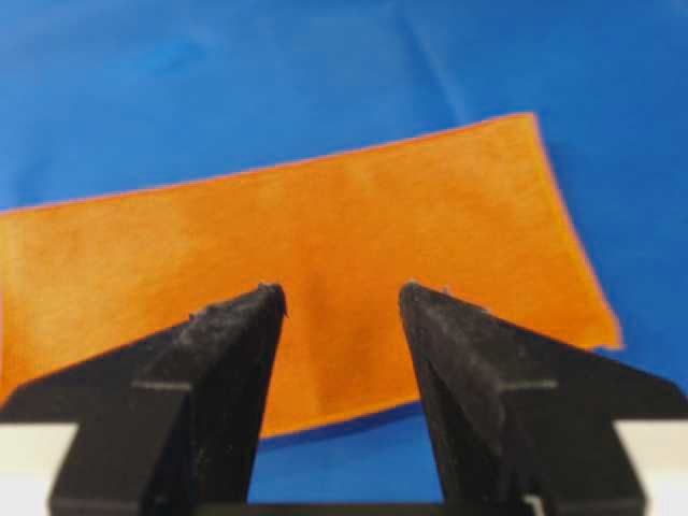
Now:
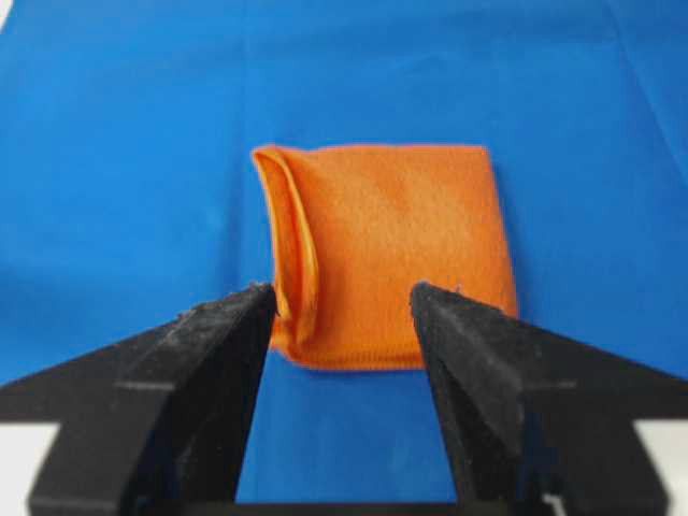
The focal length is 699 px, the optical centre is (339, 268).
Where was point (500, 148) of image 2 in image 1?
[282, 155]
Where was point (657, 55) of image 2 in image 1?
[441, 15]
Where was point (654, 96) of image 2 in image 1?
[441, 65]
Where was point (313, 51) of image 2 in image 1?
[57, 60]
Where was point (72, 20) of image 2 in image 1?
out of view
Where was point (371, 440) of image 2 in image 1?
out of view
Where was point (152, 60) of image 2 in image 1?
out of view
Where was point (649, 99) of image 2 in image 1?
[437, 70]
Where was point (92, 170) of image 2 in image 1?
out of view
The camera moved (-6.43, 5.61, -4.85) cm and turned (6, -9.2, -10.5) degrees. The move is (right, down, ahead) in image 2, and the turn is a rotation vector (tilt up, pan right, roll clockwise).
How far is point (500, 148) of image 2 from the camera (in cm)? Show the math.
Match in image 1: (282, 155)
Lens distortion: small
With the camera's turn undone = (282, 155) rotated by (-6, 9.2, 10.5) degrees = (409, 231)
Shift in x = 409 - 500 = -91 px
Pixels from centre = 409 - 339 = 70 px
Depth = (focal length · move right - pixels from centre · move ahead) / shift = (699 · (-6.43) - 70 · (-4.85)) / (-91) = (-4494.57 - (-339.5)) / (-91) = -4155.07 / (-91) = 45.7 cm
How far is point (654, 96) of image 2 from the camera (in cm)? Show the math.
Match in image 1: (441, 65)
Lens distortion: small
With the camera's turn undone = (441, 65) rotated by (-6, 9.2, 10.5) degrees = (585, 168)
Shift in y = 168 - 96 = 72 px
Pixels from centre = 168 - 268 = -100 px
Depth = (focal length · move down - pixels from centre · move ahead) / shift = (699 · 5.61 - (-100) · (-4.85)) / 72 = (3921.39 - 485) / 72 = 3436.39 / 72 = 47.7 cm
